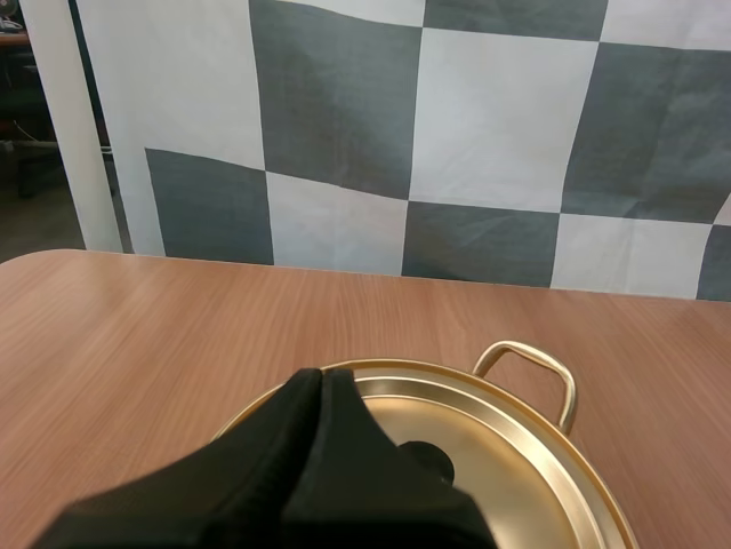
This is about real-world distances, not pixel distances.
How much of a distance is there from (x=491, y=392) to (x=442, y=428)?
3.1cm

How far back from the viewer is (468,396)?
8.69 inches

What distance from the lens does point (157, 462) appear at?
25.7 cm

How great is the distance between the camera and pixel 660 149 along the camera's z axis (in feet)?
1.384

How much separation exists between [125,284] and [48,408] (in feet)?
0.509

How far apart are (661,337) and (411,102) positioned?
31.5 centimetres

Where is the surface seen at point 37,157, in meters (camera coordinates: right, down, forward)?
(-2.098, -0.725, 2.739)

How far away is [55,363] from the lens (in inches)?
12.67

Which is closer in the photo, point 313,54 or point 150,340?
point 150,340

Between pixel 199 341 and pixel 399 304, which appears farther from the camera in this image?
pixel 399 304

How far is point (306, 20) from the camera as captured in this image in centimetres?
39.8

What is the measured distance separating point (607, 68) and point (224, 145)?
0.376 m

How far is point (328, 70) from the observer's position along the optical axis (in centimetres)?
41.2

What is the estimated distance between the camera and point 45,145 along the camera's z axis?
2734 mm

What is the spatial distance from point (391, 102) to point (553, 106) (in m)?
0.152

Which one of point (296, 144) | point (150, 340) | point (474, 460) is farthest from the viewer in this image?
point (296, 144)

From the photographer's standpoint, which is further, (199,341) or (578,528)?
(199,341)

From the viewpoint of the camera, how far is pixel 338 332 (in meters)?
0.375

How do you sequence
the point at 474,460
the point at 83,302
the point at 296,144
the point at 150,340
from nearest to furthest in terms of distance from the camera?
the point at 474,460 < the point at 150,340 < the point at 83,302 < the point at 296,144

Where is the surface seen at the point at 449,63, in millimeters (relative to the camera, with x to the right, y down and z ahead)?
(69, -193, 406)

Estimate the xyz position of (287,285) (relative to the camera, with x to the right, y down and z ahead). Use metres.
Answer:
(-0.084, 0.011, 0.434)

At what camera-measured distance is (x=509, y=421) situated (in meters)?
0.211

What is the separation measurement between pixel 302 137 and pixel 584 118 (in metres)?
0.271
